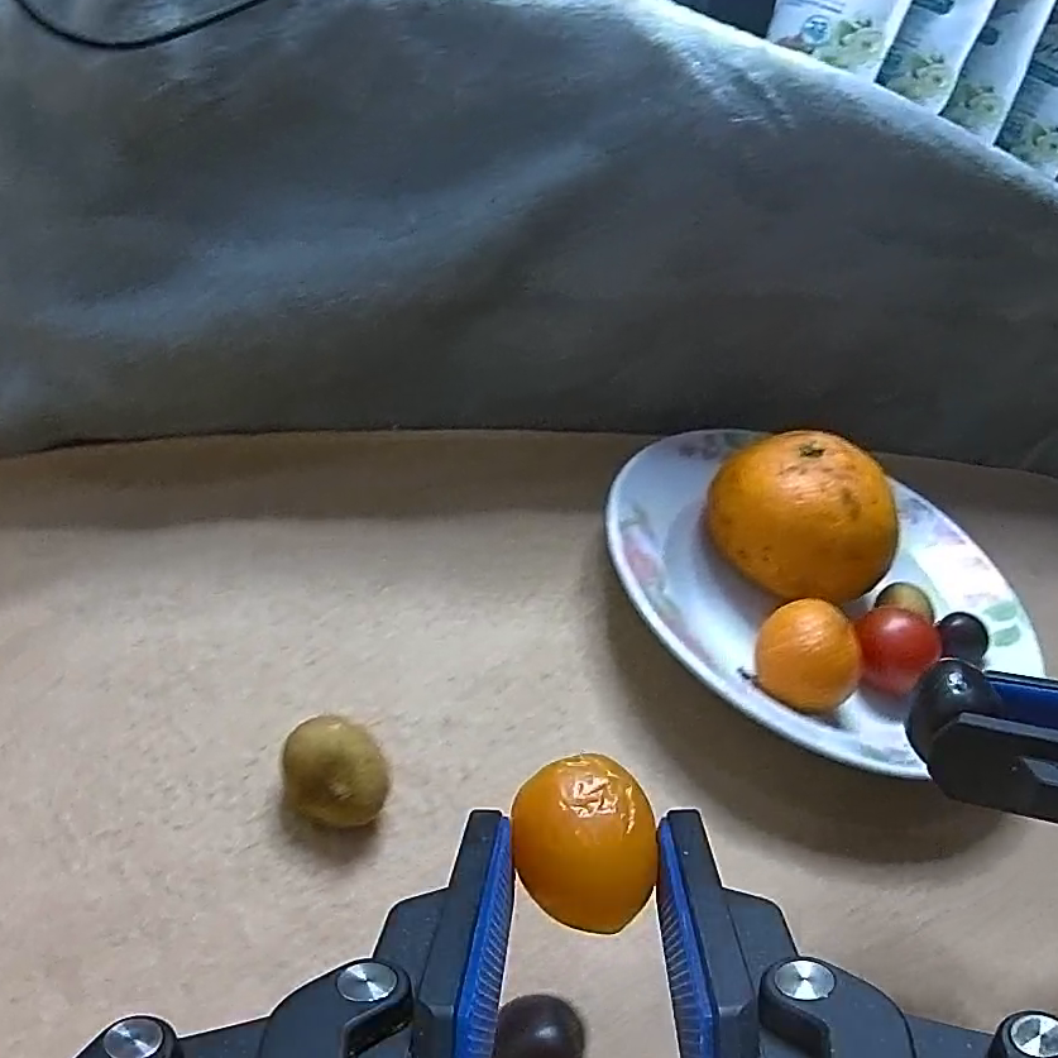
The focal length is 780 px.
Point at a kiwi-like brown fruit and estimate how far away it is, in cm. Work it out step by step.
Pixel: (336, 771)
Edge pixels: (336, 714), (336, 832)
Size in pixels = 832 - 714 = 118 px
Real size: about 2.9 cm
Distance from the camera = focal length * real size / size in pixels = 780 * 2.9 / 118 = 19.2 cm
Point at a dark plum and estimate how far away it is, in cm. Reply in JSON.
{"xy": [539, 1042], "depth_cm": 14.8}
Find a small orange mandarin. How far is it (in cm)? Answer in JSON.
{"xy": [583, 860], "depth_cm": 11.4}
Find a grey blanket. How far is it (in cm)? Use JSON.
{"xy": [346, 212], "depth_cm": 21.0}
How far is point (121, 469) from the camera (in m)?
0.242
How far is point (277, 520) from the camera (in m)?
0.255
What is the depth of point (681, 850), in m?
0.109
